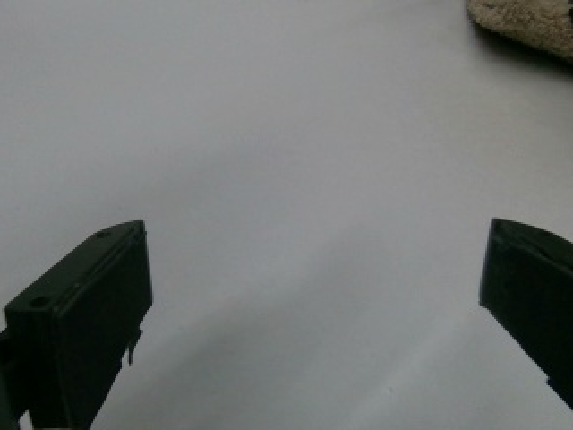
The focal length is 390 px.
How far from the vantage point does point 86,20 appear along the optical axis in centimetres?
23.9

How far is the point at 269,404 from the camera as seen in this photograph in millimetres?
123

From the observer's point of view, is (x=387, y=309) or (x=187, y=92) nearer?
(x=387, y=309)

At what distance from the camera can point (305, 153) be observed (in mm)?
192

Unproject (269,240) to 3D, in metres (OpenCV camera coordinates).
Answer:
(-0.007, 0.011, 0.159)

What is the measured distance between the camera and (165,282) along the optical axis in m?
0.14

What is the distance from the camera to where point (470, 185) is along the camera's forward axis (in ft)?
0.64

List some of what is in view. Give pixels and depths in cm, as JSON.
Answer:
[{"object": "cloth", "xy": [559, 36], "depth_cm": 25.6}]

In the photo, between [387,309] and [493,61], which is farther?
[493,61]

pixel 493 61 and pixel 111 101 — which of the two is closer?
pixel 111 101

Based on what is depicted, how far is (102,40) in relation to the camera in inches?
9.00

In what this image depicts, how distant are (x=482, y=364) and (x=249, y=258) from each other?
93 mm

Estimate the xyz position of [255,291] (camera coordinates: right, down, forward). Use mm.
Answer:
(-12, 28, 145)

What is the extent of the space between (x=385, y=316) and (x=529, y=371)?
53mm

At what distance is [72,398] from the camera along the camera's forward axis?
63mm

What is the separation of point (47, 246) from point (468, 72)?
10.26 inches

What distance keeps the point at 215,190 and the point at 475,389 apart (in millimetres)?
125

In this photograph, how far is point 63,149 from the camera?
174 millimetres
